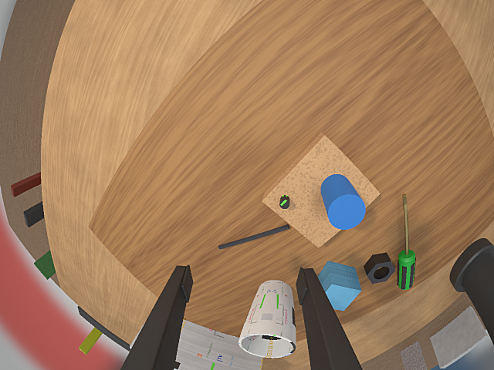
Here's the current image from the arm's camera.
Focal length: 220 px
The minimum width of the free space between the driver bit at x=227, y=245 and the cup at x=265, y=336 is 0.06 metres.
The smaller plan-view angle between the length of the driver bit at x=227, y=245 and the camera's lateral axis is 27°.
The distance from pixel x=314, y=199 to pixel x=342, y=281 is 0.10 metres.
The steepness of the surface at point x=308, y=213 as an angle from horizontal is 0°.
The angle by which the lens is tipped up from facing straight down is 24°.
